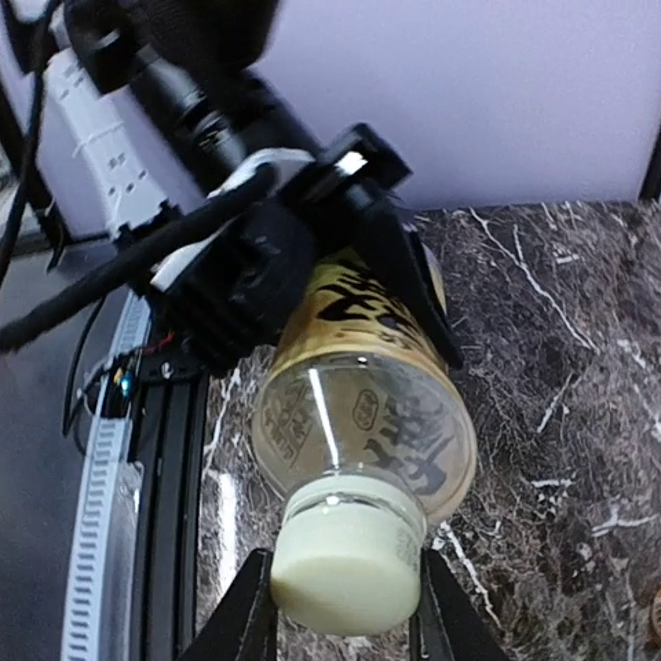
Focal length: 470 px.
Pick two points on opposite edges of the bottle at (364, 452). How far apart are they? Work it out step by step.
Physical size: about 6.2 cm
Endpoints: (257, 410), (464, 493)
Size in pixels = sqrt((464 - 257)^2 + (493 - 410)^2) = 223 px
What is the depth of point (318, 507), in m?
0.089
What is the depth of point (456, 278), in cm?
55.8
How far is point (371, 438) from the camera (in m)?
0.112
